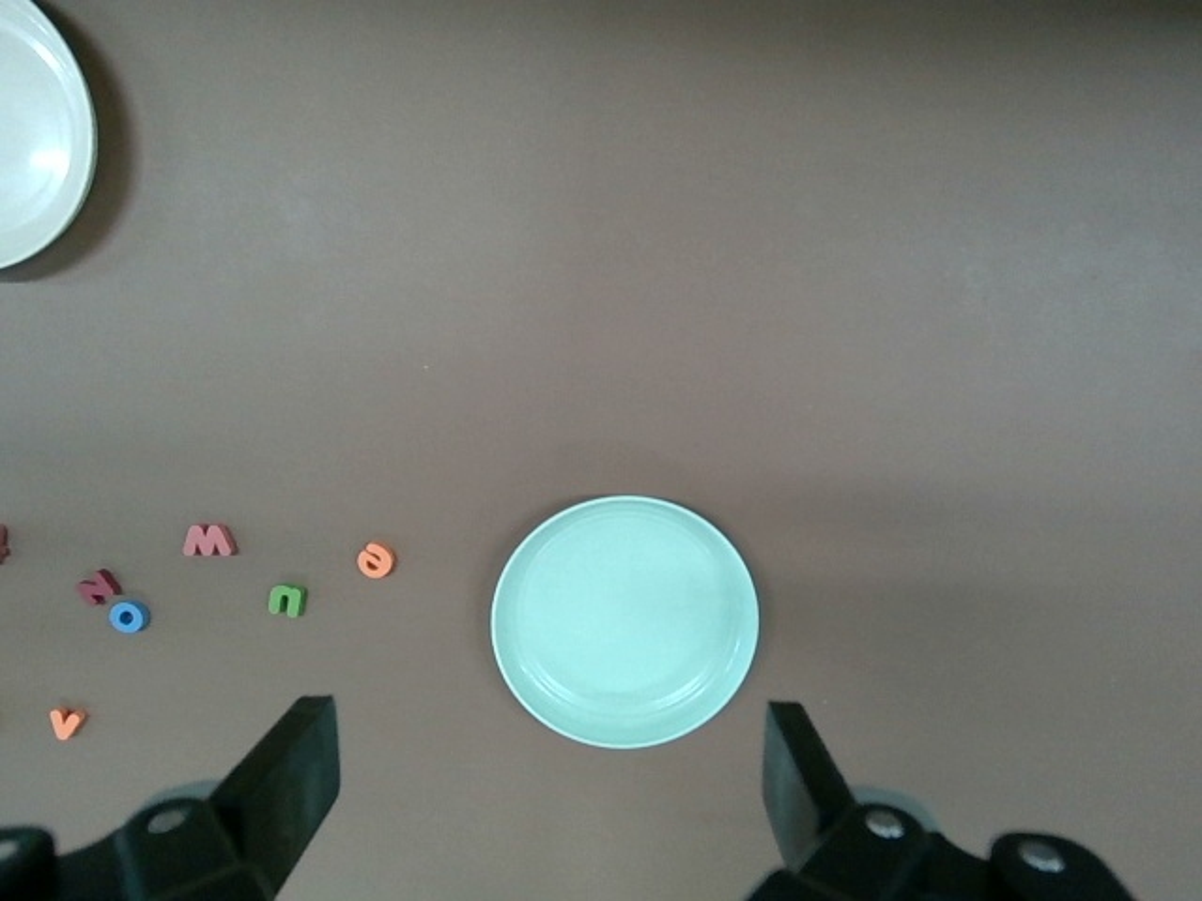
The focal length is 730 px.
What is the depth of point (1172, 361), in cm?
53.2
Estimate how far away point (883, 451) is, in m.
0.543
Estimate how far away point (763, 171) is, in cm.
51.1
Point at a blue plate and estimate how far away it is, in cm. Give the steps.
Position in the image: (624, 605)
Edge pixels: (493, 622), (757, 622)
Apparent size = 757 − 493 = 264 px
Actual size ≈ 19.8 cm
Depth = focal length × actual size / apparent size = 730 × 19.8 / 264 = 54.8 cm
